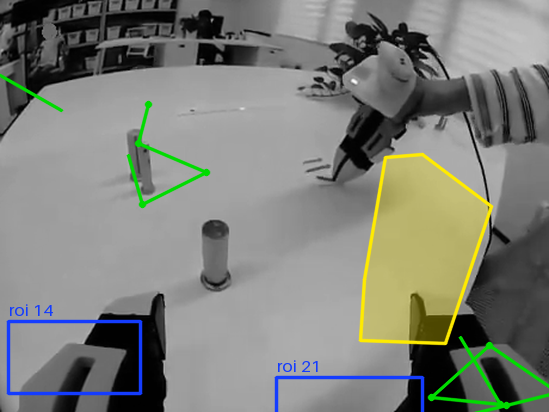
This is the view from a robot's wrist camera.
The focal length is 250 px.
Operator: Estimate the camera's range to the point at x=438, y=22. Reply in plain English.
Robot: From the look of it, the point at x=438, y=22 is 1.577 m from the camera.
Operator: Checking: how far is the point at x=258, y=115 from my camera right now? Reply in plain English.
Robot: Along the camera's viewing axis, the point at x=258, y=115 is 0.547 m out.
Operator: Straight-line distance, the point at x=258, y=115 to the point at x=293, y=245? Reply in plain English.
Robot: The point at x=258, y=115 and the point at x=293, y=245 are 0.380 m apart.
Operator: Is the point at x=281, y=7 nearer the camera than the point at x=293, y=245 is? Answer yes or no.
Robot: no
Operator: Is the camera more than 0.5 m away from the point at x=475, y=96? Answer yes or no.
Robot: no
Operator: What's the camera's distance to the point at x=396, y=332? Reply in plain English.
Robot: The point at x=396, y=332 appears at a camera distance of 0.193 m.
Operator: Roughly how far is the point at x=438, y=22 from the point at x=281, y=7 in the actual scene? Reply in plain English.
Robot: The estimated distance from the point at x=281, y=7 to the point at x=438, y=22 is 2.636 m.
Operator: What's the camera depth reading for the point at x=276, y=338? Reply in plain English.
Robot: The camera sees the point at x=276, y=338 at a depth of 0.181 m.
